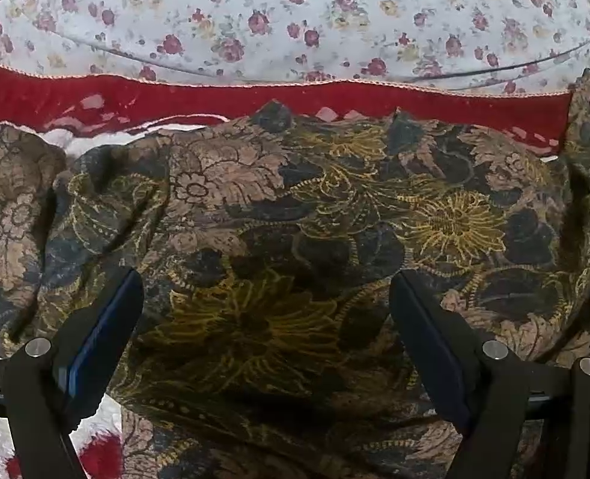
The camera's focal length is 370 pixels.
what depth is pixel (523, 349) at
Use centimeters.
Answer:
18.5 cm.
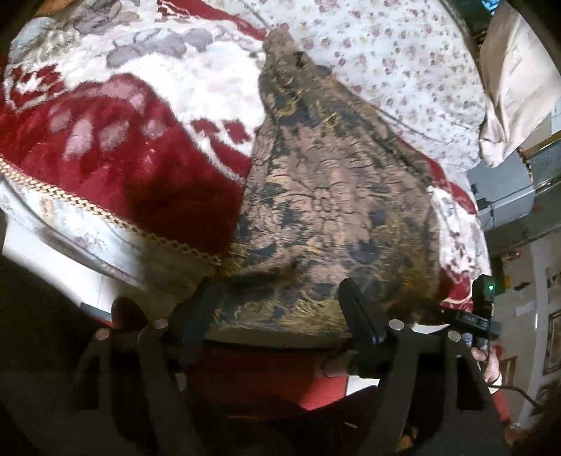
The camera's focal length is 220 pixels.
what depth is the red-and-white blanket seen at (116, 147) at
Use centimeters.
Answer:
10.3 cm.
